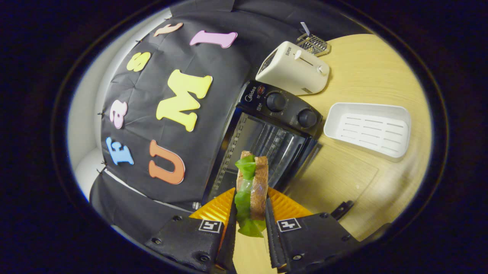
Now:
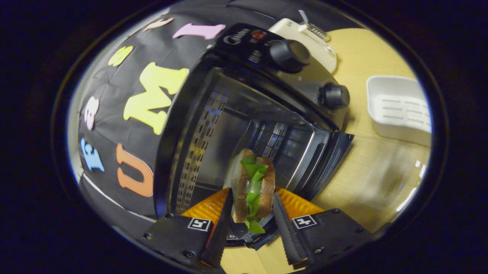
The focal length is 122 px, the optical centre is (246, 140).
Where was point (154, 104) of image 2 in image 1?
[185, 106]
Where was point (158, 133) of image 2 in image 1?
[190, 130]
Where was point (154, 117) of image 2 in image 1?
[186, 117]
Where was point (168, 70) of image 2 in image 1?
[194, 77]
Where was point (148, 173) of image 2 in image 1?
[180, 163]
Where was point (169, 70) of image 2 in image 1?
[194, 77]
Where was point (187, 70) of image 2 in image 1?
[210, 78]
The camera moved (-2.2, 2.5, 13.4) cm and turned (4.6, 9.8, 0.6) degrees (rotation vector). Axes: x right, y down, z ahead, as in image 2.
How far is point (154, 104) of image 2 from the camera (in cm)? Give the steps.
In image 1: (185, 106)
Lens distortion: too large to triangulate
Depth ≈ 43.2 cm
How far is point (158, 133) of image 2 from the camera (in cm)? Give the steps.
In image 1: (190, 130)
Lens distortion: too large to triangulate
Depth ≈ 46.6 cm
